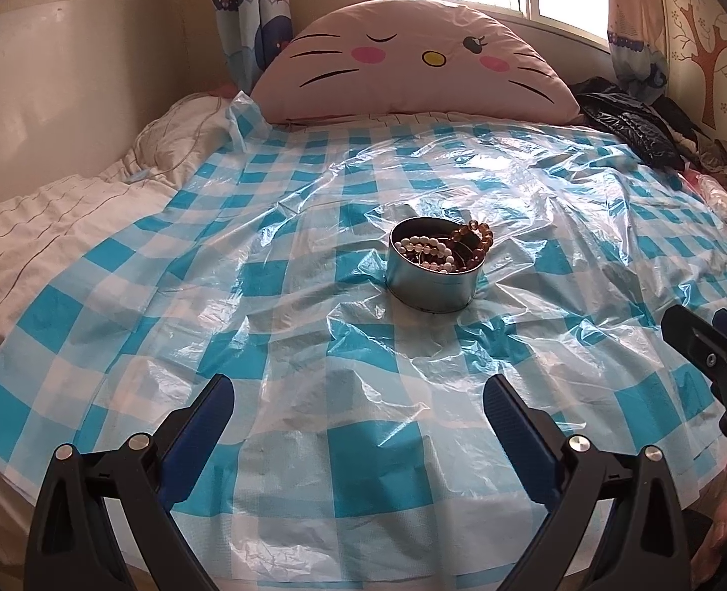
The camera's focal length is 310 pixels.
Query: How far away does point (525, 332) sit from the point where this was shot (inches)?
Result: 9.7 inches
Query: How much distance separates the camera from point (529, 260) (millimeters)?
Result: 309 millimeters
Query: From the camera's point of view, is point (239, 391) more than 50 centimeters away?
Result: No
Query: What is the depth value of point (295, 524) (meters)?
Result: 0.129 meters
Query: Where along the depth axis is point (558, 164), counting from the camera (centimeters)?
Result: 56.4 centimeters
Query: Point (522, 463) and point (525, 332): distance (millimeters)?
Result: 197 millimeters
